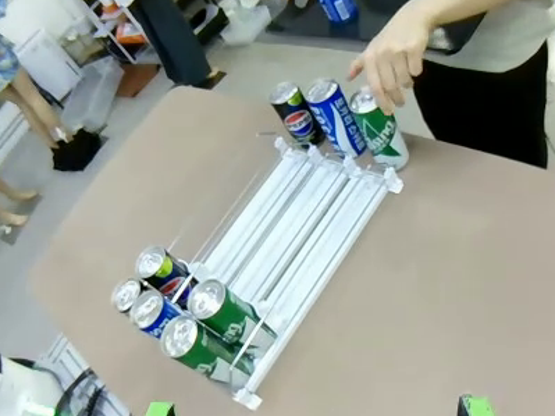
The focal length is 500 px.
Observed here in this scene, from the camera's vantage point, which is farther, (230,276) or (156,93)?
(156,93)

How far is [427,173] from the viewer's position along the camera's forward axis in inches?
27.93

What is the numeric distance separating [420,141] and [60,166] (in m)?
3.02

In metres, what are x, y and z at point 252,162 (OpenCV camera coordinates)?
(-0.045, -0.082, 0.904)

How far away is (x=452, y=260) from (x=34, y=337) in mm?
2491

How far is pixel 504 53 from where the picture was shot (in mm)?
810

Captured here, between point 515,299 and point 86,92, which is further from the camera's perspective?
point 86,92

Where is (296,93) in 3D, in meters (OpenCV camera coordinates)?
(0.028, -0.177, 0.774)

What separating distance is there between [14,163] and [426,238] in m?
4.11

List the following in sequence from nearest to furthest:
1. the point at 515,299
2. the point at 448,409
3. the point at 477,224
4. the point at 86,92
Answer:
the point at 448,409
the point at 515,299
the point at 477,224
the point at 86,92

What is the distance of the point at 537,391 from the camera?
1.540 feet

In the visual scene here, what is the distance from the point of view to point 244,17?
3.12 metres

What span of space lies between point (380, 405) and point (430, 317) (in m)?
0.12

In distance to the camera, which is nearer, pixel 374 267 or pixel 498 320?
pixel 498 320

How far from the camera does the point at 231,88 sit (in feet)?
9.21

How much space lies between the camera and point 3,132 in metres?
4.01

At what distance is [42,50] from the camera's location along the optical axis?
3.59 meters

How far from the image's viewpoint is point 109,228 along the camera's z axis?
100.2 cm

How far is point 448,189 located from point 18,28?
4277mm

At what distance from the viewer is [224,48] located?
3.16 metres

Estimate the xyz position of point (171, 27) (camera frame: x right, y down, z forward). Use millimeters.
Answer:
(-583, -980, 2601)

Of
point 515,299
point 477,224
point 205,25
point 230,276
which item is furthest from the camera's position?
point 205,25

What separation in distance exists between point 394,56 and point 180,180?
1.718 ft
